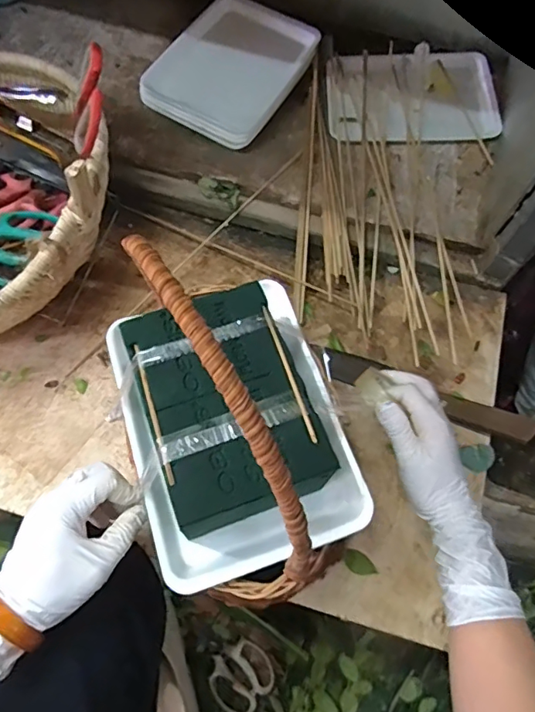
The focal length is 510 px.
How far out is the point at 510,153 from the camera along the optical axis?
62.4 cm

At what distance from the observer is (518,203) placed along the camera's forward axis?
557 millimetres

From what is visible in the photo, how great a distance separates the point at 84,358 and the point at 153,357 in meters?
0.264

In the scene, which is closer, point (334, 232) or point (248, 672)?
point (334, 232)

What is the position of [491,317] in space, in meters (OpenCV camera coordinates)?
(0.279, -0.049, 0.635)

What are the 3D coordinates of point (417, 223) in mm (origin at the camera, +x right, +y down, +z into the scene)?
(190, -168, 644)

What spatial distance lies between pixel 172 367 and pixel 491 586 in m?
0.285

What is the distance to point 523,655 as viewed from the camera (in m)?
0.354

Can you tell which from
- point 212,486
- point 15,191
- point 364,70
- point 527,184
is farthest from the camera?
point 364,70

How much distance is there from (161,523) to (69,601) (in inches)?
3.05

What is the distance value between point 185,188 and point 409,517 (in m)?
0.491

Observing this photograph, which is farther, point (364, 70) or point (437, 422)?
point (364, 70)

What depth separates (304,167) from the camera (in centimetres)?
68.4

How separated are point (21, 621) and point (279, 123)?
26.08 inches

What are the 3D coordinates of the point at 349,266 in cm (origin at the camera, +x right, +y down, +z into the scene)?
(10.0, -11.0, 62.2)

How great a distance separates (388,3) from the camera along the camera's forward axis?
793 millimetres

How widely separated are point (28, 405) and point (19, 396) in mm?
16

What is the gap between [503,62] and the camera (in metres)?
0.772

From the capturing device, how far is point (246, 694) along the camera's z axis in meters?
0.792

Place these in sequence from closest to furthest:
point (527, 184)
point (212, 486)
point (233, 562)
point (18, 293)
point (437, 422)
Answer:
1. point (212, 486)
2. point (233, 562)
3. point (437, 422)
4. point (18, 293)
5. point (527, 184)

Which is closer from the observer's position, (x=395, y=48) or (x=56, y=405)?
(x=56, y=405)

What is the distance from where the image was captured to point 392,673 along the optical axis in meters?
0.718

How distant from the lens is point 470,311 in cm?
63.7
